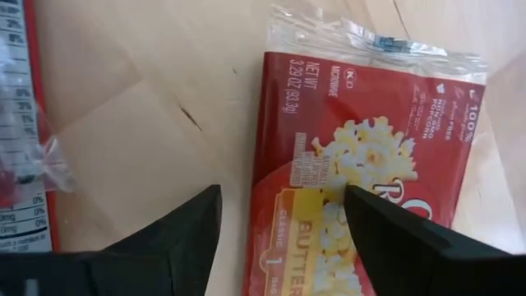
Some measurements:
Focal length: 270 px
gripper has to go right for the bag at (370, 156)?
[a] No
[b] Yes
[b] Yes
